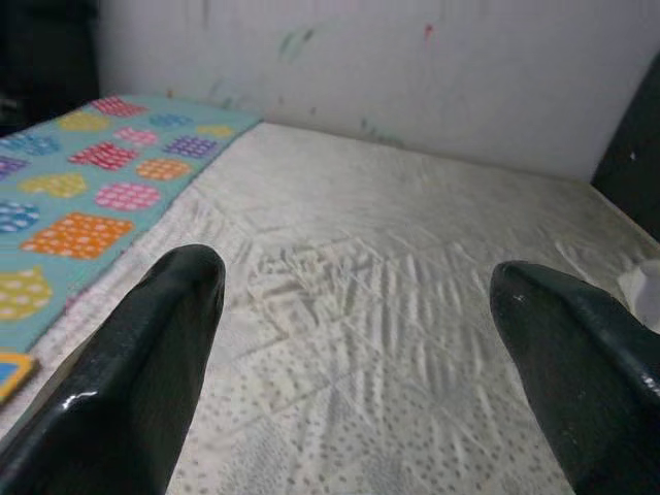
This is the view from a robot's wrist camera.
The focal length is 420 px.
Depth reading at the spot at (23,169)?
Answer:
Approx. 890 mm.
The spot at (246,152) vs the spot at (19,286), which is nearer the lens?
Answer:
The spot at (19,286).
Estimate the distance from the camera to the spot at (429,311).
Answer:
Approx. 700 mm.
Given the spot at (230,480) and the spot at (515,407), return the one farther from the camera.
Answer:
The spot at (515,407).
